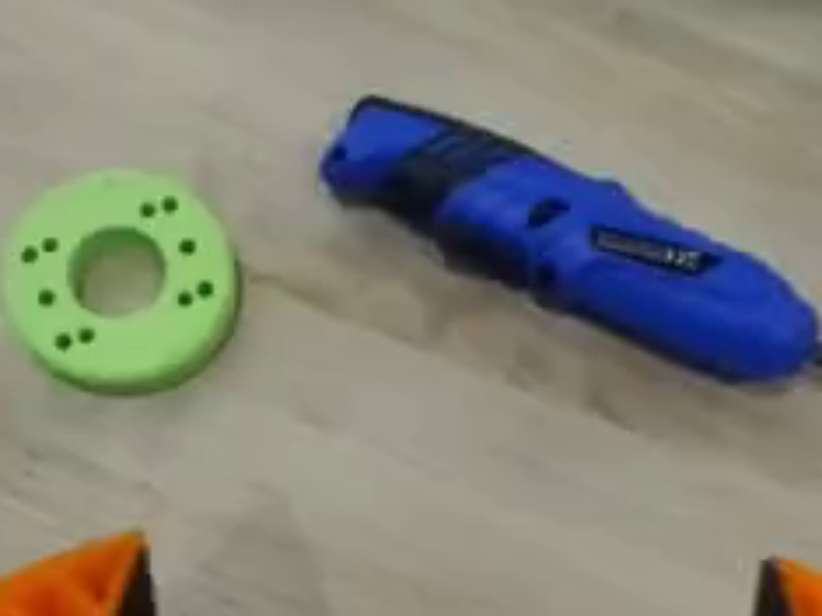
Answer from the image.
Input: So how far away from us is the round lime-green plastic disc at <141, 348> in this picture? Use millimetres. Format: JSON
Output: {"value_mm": 490}
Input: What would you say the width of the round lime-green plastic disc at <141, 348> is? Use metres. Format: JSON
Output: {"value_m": 0.089}
